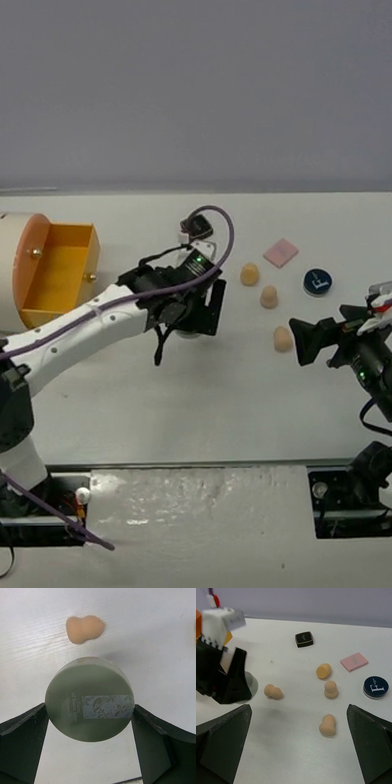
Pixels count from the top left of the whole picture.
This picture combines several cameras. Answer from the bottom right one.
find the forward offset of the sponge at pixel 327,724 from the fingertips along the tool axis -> 10.2 cm
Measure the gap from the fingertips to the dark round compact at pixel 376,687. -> 35.6 cm
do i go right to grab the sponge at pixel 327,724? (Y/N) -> Y
